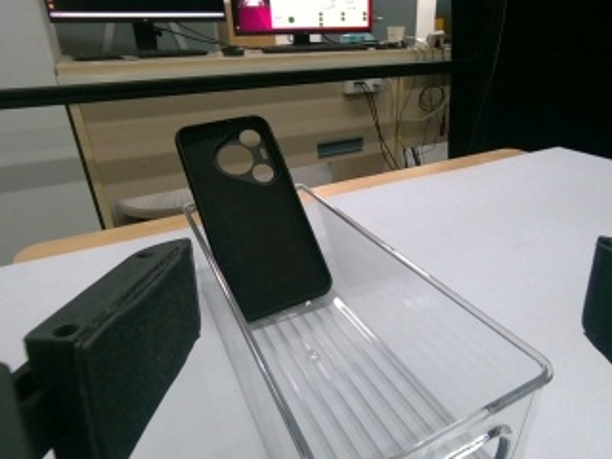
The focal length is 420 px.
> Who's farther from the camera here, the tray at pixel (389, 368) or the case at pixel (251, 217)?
case
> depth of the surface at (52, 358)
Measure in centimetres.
6.0
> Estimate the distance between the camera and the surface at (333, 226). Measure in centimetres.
30.9
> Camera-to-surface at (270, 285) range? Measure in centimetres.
31.5
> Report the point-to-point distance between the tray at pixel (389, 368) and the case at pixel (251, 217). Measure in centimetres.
15.5
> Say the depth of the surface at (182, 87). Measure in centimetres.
108.7
